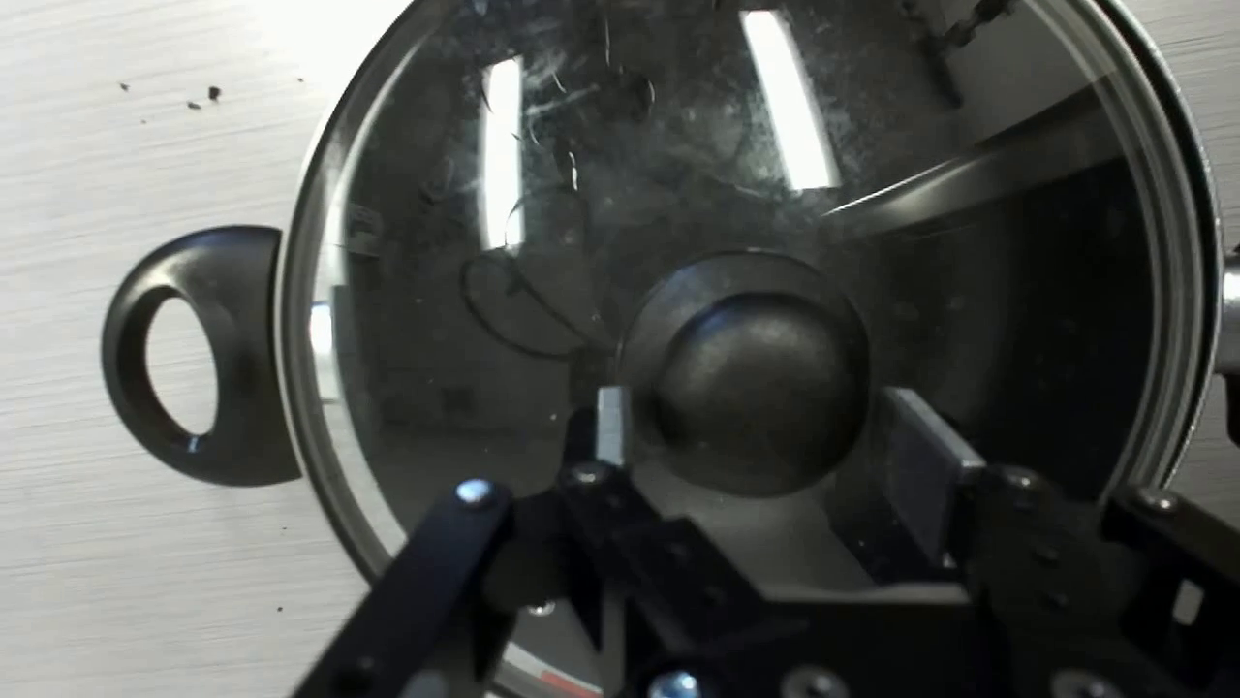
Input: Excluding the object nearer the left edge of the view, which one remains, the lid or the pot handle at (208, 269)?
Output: the lid
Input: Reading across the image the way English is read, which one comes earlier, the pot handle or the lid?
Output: the pot handle
